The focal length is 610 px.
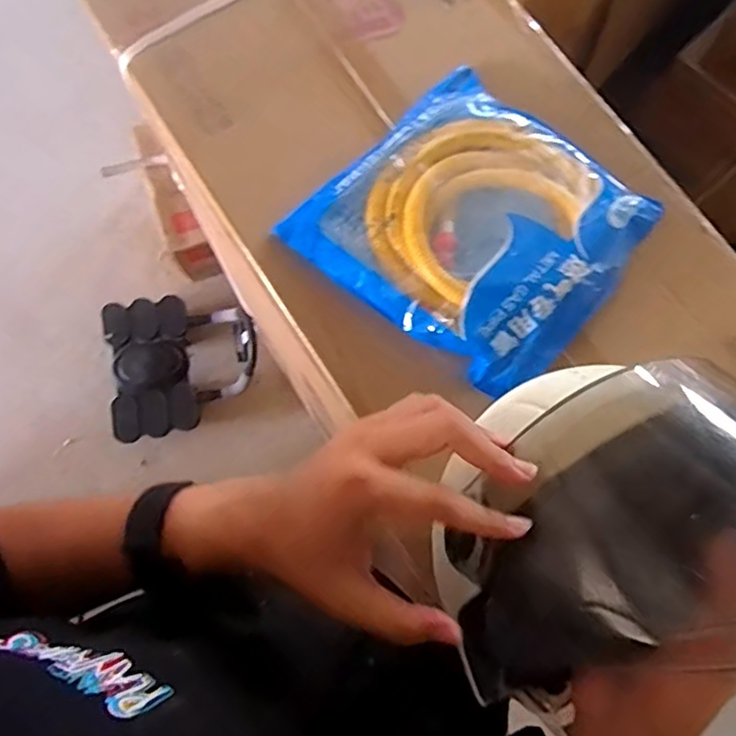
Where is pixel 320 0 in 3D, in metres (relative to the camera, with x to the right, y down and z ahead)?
(-0.054, -0.420, 0.692)

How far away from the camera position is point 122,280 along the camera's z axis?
171.0 cm

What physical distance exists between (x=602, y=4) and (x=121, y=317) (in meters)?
1.25

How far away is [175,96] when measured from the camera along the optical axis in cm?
64.1

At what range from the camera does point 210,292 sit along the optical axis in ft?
5.40

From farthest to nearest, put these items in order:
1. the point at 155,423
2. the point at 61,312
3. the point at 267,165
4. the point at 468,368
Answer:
1. the point at 61,312
2. the point at 155,423
3. the point at 267,165
4. the point at 468,368

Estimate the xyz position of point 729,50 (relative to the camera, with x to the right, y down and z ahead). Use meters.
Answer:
(0.677, -0.594, 1.132)

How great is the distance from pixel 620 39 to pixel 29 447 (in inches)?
66.45

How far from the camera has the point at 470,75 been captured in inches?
26.41

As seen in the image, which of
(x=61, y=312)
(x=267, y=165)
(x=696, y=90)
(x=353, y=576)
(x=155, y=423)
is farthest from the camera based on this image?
(x=61, y=312)

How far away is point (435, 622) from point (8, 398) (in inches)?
67.94

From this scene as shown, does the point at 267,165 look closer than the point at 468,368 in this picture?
No

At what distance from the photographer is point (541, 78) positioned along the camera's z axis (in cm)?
67.4

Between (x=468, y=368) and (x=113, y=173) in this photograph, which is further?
(x=113, y=173)

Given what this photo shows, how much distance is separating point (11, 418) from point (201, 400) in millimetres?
594

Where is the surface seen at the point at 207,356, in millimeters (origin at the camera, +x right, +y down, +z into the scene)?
(-427, -31, 1614)

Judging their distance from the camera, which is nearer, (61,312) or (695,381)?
(695,381)

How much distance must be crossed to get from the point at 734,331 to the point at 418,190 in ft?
1.10

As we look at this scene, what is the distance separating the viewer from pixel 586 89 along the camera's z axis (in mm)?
658

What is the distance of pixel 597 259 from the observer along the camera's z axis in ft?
1.88

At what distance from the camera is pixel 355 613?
32.1cm

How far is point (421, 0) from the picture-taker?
0.70 meters

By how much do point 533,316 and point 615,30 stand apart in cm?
77.0
